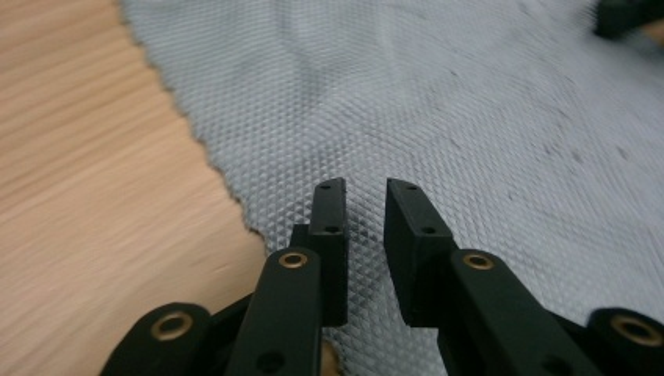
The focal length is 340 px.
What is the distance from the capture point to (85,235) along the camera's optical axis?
108mm

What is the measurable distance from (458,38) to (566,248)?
0.111 m

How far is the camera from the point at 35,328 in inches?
3.75

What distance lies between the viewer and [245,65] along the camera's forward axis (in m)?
0.129

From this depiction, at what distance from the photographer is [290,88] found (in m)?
0.127

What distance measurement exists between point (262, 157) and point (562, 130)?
0.439 feet

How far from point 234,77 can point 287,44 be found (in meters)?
0.030

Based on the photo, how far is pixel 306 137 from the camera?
0.117 metres

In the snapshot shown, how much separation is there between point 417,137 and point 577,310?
0.077 metres

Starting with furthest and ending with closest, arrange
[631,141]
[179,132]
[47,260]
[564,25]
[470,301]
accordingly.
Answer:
[564,25] > [631,141] > [179,132] > [47,260] > [470,301]

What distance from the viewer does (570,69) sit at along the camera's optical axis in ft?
0.565

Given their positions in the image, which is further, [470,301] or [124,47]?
[124,47]

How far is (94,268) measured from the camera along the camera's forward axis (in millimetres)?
104

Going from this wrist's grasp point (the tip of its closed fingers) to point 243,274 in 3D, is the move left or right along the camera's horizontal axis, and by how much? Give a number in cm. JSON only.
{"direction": "left", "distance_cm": 3.9}

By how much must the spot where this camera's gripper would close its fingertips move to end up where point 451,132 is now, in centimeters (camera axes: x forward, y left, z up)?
(2.3, -3.8, 2.4)

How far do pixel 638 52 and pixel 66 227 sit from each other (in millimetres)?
277

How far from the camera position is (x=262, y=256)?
0.114 metres

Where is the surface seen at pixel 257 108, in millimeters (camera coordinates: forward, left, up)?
(119, 26, 28)

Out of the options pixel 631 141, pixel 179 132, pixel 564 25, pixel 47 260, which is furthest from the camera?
pixel 564 25

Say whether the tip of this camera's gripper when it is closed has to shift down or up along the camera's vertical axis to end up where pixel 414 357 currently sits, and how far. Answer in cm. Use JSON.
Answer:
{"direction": "down", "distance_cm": 4.3}

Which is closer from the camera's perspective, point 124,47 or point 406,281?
point 406,281

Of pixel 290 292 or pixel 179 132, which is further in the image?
pixel 179 132

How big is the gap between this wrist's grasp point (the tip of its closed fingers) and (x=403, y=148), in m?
0.028

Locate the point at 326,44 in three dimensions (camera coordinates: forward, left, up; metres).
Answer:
(0.149, 0.003, 0.063)

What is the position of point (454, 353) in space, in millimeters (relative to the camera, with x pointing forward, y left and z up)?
(69, -25, -34)

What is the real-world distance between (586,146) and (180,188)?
6.63 inches

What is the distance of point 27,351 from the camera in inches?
3.65
